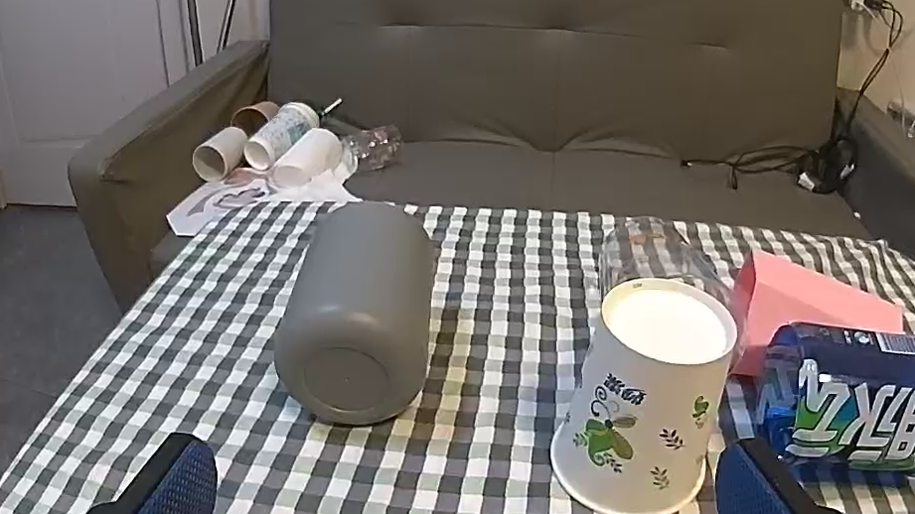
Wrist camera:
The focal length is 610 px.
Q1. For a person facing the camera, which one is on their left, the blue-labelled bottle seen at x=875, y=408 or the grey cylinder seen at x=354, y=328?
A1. the blue-labelled bottle

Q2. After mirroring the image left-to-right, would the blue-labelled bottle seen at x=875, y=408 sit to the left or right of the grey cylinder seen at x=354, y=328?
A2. left

